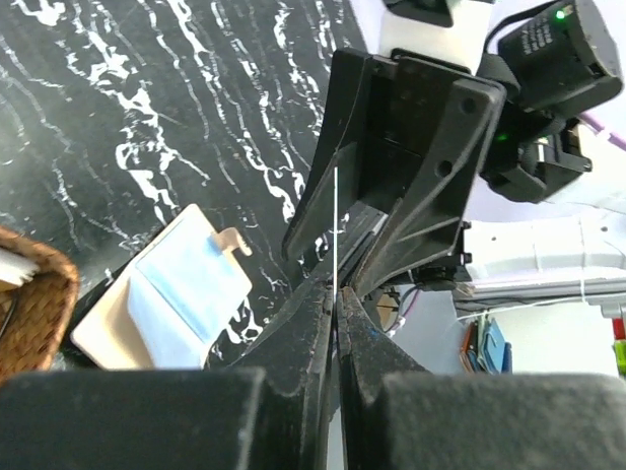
### At what distance from the camera does the spot at (53, 331) appear (mm)? No need to be exact. Answer in a sentence.
The camera sees the spot at (53, 331) at a depth of 228 mm.

### Report the depth value at the spot at (582, 174). [mm] No need to be exact. Answer in a sentence.
Along the camera's viewing axis, the spot at (582, 174) is 328 mm out.

### Can you tell how far the spot at (477, 228) is from the camera (mm)? No need to be exact. Answer in a sentence.
The spot at (477, 228) sits 546 mm from the camera.

### Please tell me the depth of the spot at (107, 119) as seen from the camera. [mm] No need to be exact. Answer in a sentence.
Along the camera's viewing axis, the spot at (107, 119) is 349 mm out.

### Please determine whether the spot at (387, 150) is closer to the camera than the spot at (65, 26). Return a boolean.
true

### Camera-to-spot at (92, 160) range (mm)? No need to be exact. Answer in a sentence.
From the lens, the spot at (92, 160) is about 335 mm away.

